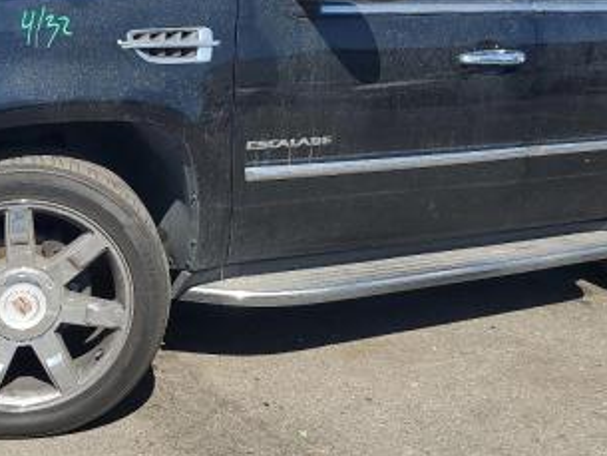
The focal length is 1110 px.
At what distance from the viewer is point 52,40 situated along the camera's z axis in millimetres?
3201

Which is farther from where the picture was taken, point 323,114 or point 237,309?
point 237,309

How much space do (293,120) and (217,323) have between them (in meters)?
1.22

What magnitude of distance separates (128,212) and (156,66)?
1.50 ft

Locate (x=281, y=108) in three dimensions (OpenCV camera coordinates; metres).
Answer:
(-0.07, -0.39, 3.65)

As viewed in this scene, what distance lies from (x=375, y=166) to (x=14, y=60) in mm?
1369

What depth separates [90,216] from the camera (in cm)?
333

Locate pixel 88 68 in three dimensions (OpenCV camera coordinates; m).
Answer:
(-0.64, -0.47, 3.25)

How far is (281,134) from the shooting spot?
368cm

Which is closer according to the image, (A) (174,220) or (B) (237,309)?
(A) (174,220)

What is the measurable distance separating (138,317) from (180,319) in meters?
1.15

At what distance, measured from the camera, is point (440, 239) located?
430cm

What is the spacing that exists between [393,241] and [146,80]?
4.05ft

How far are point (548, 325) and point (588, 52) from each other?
4.00ft

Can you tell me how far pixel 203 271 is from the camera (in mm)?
3744

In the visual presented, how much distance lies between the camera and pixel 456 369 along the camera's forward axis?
4.32m

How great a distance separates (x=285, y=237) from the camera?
3840 mm

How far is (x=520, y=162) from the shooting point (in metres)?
4.35

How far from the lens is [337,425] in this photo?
374 centimetres

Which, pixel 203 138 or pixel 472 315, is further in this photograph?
pixel 472 315

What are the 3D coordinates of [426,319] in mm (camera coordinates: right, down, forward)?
(526, 389, 4852)
